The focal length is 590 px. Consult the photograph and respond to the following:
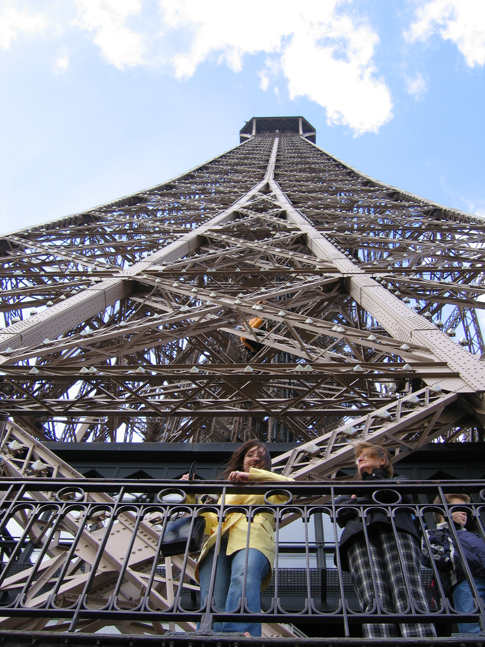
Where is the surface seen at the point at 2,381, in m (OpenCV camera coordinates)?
(-2.77, 0.67, 6.79)

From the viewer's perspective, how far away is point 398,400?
6.20 meters

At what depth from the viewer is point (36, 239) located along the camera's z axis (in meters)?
16.9

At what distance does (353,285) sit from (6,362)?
241 inches

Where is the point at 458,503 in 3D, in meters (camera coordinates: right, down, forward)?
(1.70, 1.42, 4.63)

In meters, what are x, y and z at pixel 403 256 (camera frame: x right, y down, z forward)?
(3.75, -1.56, 13.69)

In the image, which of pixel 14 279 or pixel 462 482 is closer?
pixel 462 482

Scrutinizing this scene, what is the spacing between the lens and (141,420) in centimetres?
1498

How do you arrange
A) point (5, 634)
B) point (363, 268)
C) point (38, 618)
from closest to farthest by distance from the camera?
1. point (5, 634)
2. point (38, 618)
3. point (363, 268)

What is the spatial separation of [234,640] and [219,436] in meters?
8.74

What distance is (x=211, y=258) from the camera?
592 inches

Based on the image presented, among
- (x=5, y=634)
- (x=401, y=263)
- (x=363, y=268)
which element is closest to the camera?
(x=5, y=634)

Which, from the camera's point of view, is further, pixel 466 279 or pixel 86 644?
pixel 466 279

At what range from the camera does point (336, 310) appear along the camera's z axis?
44.6 ft

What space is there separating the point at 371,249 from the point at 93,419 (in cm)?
904

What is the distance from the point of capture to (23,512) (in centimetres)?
495

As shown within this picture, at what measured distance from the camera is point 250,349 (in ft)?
32.9

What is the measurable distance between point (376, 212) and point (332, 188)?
3607 mm

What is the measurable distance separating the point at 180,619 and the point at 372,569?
120 cm

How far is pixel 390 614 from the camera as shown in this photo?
323 centimetres

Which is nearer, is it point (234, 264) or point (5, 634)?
point (5, 634)

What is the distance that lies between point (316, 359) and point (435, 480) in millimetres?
2962

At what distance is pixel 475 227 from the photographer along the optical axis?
17.4m
